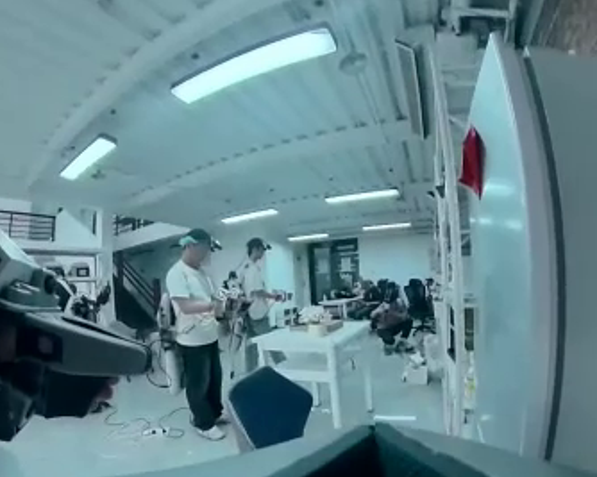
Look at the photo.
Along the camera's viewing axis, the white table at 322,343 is 4.9 feet out.
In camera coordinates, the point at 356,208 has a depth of 14.4 feet.
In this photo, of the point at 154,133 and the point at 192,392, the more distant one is the point at 154,133.
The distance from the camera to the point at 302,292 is 14.6 feet.
